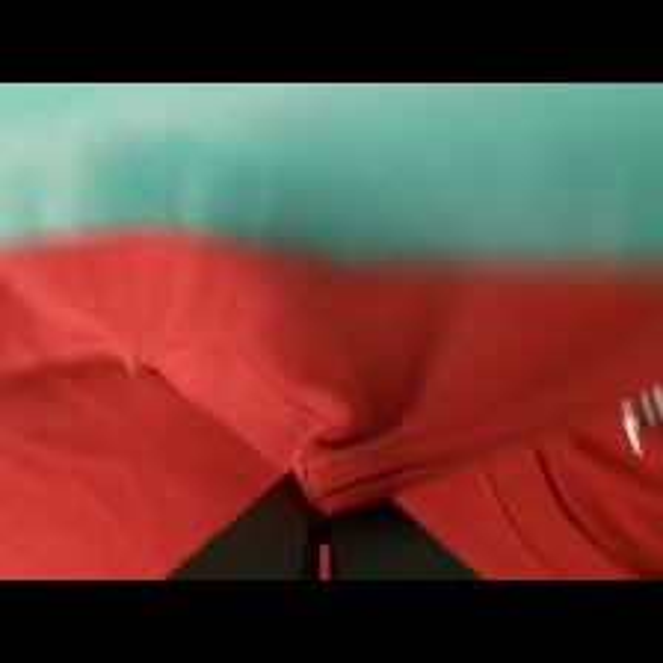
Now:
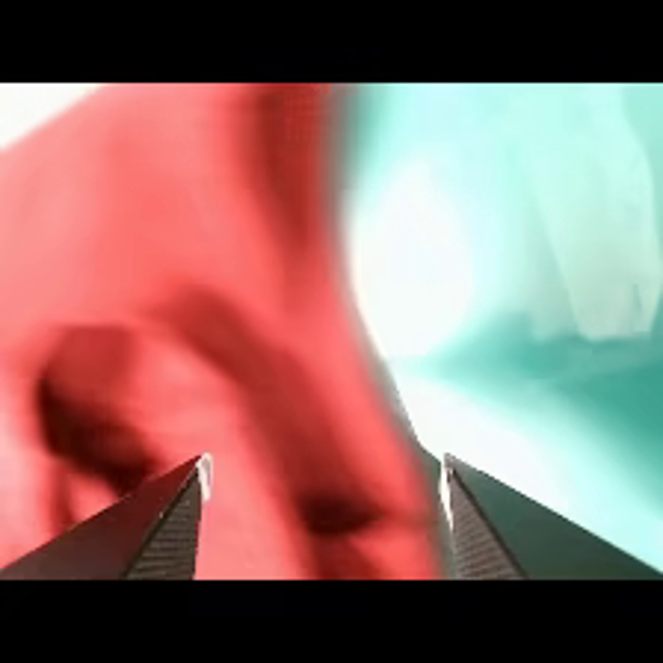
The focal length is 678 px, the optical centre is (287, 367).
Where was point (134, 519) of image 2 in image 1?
on the gripper
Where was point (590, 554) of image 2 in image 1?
on the gripper
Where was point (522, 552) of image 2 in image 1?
on the gripper
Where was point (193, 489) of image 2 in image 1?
on the gripper
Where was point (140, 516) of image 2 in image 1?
on the gripper
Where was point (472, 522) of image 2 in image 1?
on the gripper
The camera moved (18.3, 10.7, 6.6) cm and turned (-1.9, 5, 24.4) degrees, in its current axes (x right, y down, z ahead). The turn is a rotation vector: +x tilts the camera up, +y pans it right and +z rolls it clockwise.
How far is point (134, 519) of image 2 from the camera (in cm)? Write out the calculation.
In image 1: it moves with the camera, so can't triangulate
Depth ≈ 12.8 cm
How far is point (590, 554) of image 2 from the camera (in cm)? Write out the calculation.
In image 1: it moves with the camera, so can't triangulate
Depth ≈ 11.0 cm
